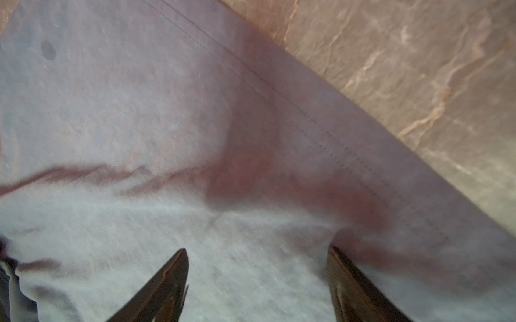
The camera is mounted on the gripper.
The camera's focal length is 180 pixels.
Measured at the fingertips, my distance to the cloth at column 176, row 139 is 85 mm.
